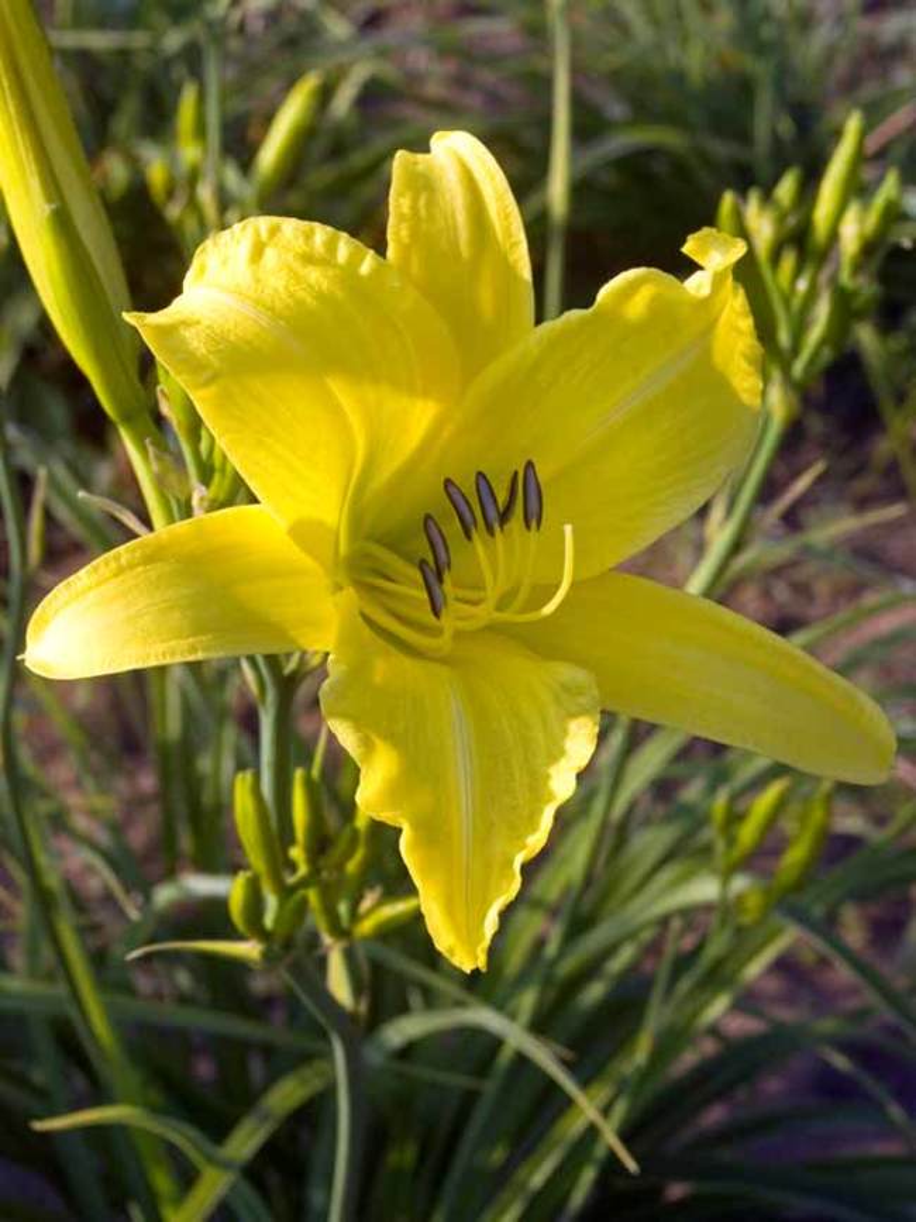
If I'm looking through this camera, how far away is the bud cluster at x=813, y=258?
About 17.5 in
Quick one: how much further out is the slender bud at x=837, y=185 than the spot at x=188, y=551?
About 3.4 in
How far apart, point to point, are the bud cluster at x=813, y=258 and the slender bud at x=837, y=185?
About 0.5 in
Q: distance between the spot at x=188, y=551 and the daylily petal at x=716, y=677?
About 3.3 in
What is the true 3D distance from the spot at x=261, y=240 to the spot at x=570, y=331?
About 2.0 in
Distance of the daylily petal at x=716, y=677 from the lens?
About 15.0 in
